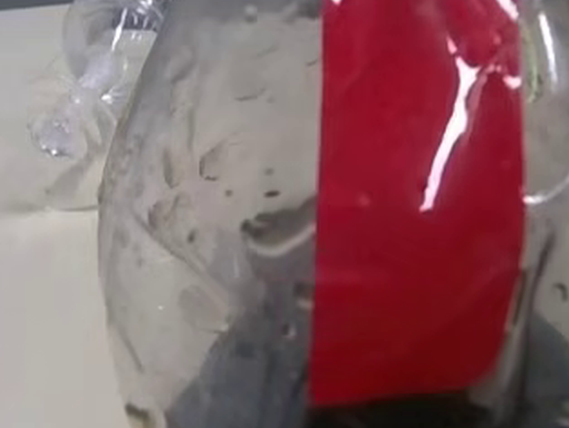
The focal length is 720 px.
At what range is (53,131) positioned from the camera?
340 mm

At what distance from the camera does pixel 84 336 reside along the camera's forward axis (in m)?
0.265

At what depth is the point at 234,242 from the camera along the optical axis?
114 mm

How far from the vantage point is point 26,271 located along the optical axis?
0.304 m

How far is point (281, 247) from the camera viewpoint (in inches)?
4.07

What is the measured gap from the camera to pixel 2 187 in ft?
1.169

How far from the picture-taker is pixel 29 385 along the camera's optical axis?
24.6cm

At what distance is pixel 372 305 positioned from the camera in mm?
91

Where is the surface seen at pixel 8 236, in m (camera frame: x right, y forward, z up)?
(-0.125, 0.326, -0.011)

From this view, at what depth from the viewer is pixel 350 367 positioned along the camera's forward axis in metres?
0.088

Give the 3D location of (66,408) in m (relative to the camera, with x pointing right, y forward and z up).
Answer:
(-0.072, 0.234, -0.064)
